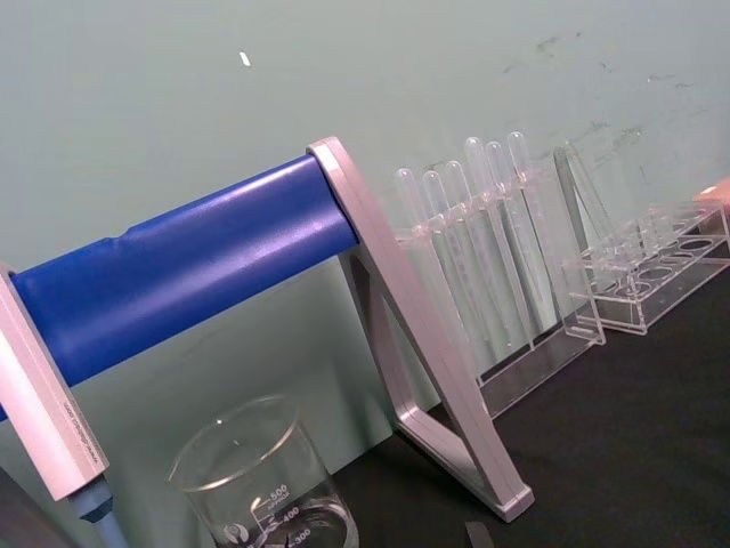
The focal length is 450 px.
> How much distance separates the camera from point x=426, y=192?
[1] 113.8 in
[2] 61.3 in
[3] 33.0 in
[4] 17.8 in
[4] 17.8 in
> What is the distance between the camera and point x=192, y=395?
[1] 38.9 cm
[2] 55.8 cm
[1] 38.9 cm
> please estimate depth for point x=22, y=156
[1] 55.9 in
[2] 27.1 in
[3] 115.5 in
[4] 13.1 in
[4] 13.1 in
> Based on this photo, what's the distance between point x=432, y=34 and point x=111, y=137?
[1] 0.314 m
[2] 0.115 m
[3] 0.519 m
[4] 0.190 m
[1] 0.314 m
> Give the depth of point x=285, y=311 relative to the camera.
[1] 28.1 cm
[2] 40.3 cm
[2] 40.3 cm
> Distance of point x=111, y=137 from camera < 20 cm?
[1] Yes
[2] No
[2] No
